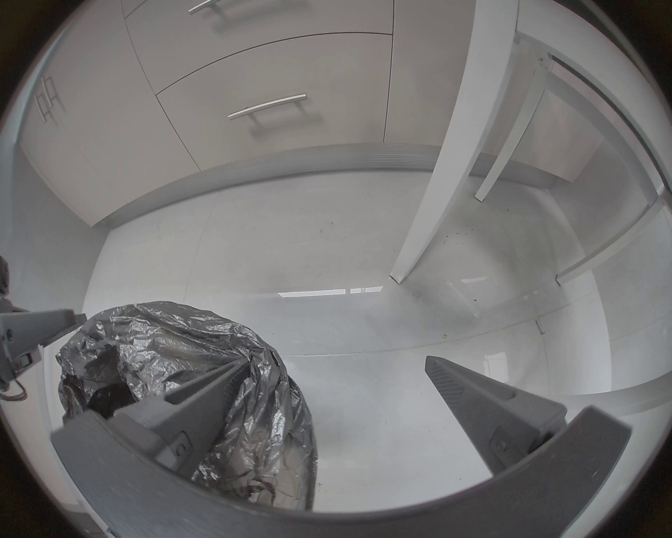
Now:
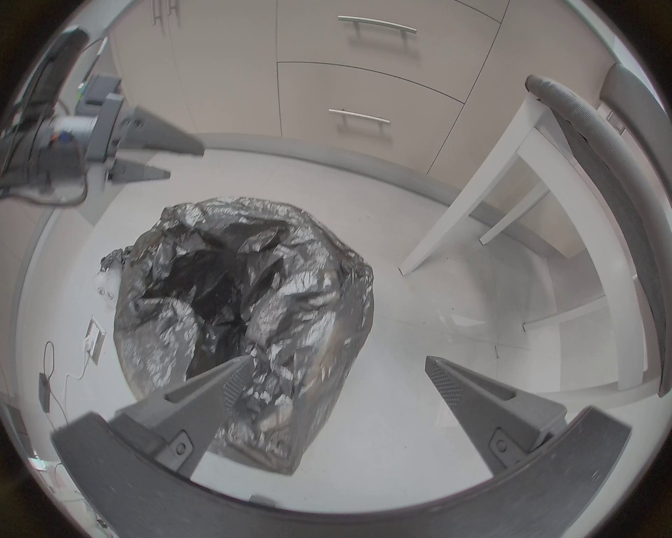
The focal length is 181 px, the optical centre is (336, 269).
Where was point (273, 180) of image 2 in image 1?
[212, 223]
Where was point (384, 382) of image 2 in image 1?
[416, 427]
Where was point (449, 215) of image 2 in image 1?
[439, 188]
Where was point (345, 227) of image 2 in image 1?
[306, 248]
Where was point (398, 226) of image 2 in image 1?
[372, 219]
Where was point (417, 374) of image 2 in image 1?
hidden
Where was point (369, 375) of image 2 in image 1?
[395, 426]
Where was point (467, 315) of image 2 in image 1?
[494, 299]
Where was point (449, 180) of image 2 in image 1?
[414, 138]
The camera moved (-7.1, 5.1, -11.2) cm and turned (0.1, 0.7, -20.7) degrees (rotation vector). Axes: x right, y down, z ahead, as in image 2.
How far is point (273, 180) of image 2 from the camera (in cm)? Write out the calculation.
Same point in image 1: (212, 223)
Lens distortion: too large to triangulate
Depth ≈ 53.5 cm
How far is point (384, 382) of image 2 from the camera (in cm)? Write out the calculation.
Same point in image 1: (416, 427)
Lens distortion: too large to triangulate
Depth ≈ 33.1 cm
